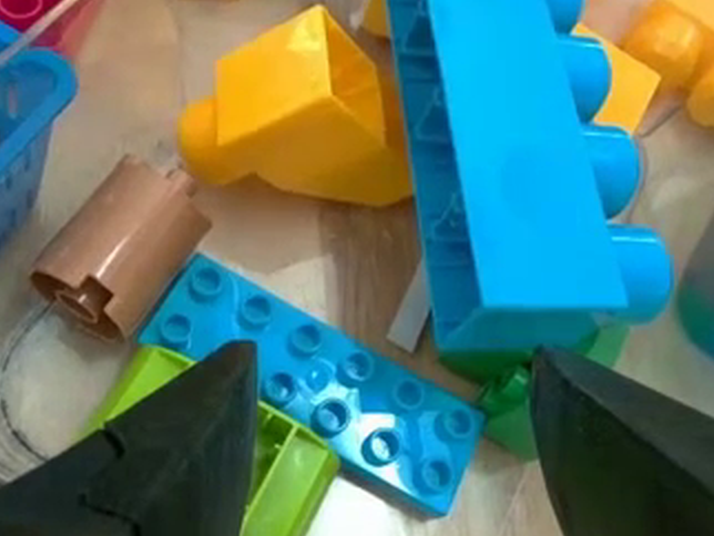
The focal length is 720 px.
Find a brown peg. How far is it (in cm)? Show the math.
Position in the image: (111, 246)
Endpoints: (79, 206), (172, 278)
Apparent size = √((172 - 79)² + (278 - 206)²) = 118 px
Real size ≈ 3.1 cm
Depth = focal length · real size / apparent size = 720 · 3.1 / 118 = 18.9 cm
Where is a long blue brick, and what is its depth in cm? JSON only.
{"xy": [506, 138], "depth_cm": 18.5}
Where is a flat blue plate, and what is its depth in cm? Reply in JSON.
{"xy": [318, 375], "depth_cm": 20.2}
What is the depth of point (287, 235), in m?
0.234
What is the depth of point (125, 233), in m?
0.186
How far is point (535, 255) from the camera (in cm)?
17.2
